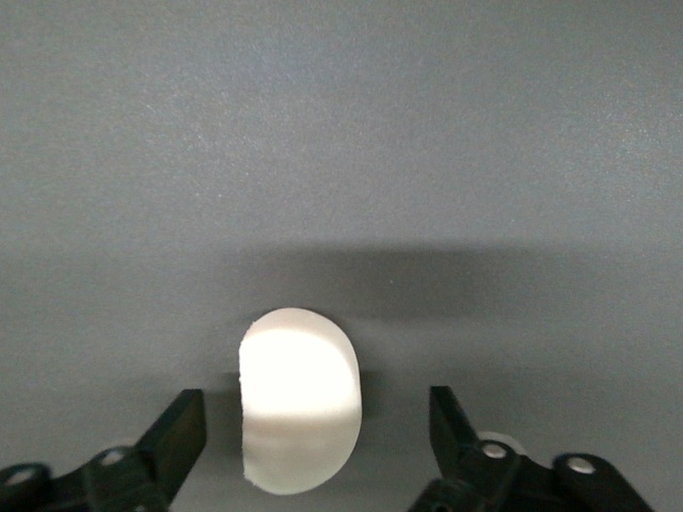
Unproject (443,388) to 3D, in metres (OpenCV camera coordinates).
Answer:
(0.035, 0.045, 0.146)

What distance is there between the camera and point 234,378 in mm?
173

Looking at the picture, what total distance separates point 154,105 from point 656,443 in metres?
0.26

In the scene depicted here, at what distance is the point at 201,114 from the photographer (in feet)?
0.52

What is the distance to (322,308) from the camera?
17.0cm

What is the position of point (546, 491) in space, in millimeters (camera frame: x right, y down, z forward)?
(49, 56, 99)

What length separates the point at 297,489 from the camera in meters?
0.15

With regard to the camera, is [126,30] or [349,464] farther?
[349,464]

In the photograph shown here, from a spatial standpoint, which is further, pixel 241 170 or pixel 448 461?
pixel 241 170

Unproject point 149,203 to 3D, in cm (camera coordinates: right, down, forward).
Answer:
(-7.7, -2.3, 16.2)

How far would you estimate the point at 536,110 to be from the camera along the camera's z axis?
0.16 metres

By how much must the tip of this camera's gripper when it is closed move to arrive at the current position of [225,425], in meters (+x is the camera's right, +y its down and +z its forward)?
(-0.041, 0.008, 0.012)

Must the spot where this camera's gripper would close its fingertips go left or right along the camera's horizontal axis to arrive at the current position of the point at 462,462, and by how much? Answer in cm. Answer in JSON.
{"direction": "right", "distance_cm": 4.1}

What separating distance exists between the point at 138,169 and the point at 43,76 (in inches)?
1.87

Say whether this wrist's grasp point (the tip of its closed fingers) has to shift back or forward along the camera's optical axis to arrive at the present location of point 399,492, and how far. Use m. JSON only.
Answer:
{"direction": "forward", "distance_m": 0.019}

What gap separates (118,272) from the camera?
0.17 meters

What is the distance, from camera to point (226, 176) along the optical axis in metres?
0.16

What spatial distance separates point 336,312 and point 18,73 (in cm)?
15.1

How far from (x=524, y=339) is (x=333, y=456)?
3.64 inches

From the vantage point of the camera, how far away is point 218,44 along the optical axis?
0.508 ft

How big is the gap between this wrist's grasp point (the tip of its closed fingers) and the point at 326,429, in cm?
1.9

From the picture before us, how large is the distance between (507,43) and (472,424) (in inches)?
6.18

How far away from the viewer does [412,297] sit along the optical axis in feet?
0.56

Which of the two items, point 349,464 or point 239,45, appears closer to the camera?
point 239,45

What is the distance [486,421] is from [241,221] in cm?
13.5
